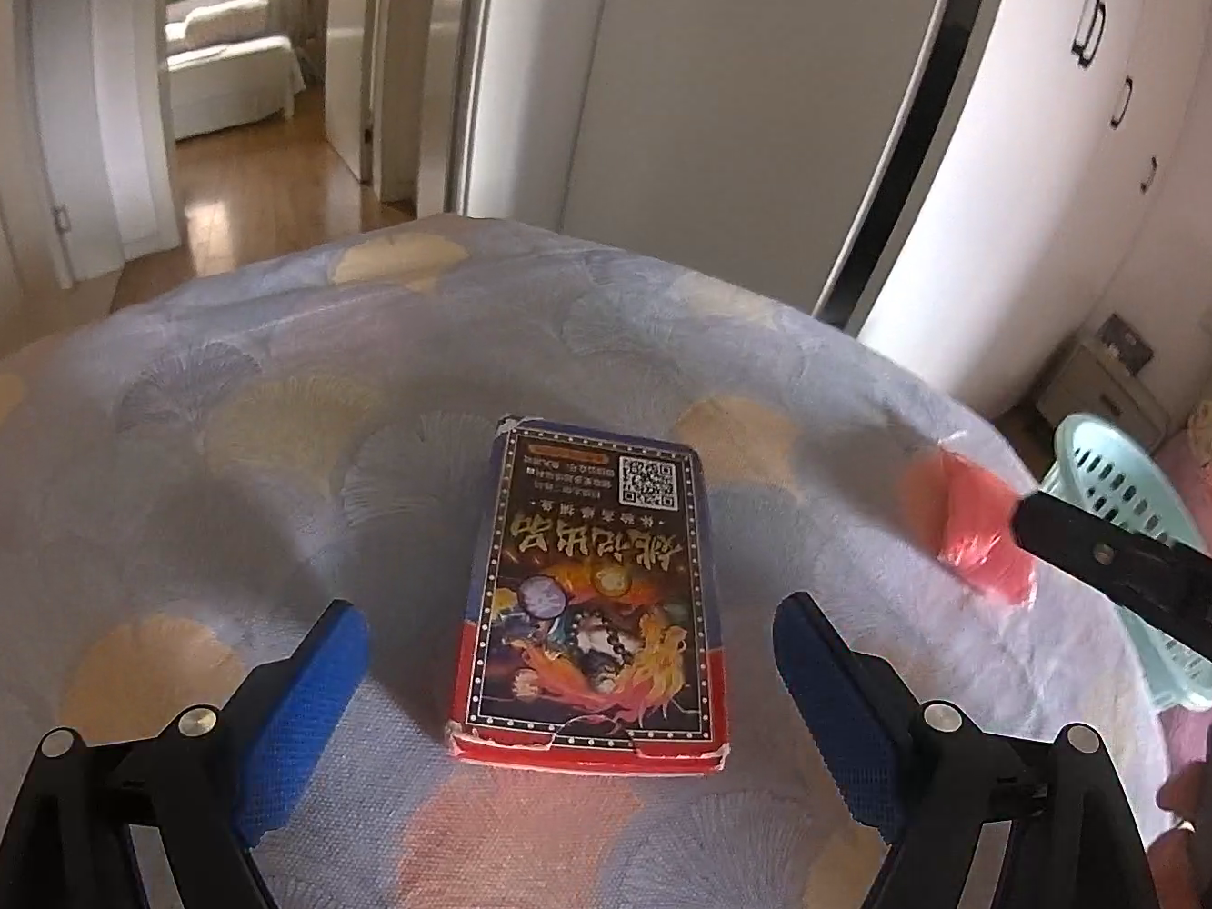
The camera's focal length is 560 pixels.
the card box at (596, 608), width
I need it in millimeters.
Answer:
Approximately 55 millimeters.
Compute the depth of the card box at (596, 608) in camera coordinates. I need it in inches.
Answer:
Approximately 4.6 inches.
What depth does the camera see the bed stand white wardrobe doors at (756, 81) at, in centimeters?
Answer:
Approximately 49.5 centimeters.
